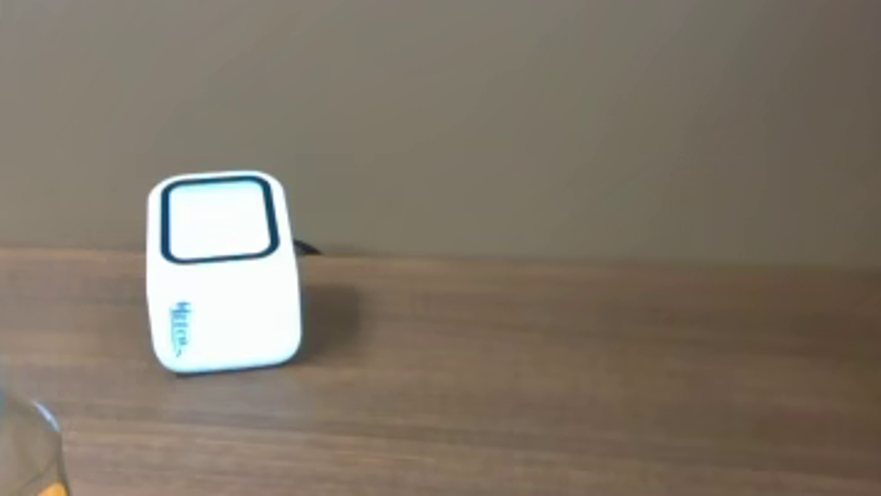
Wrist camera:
In reality, the white rounded-rectangular scanner is 8.7 cm wide.
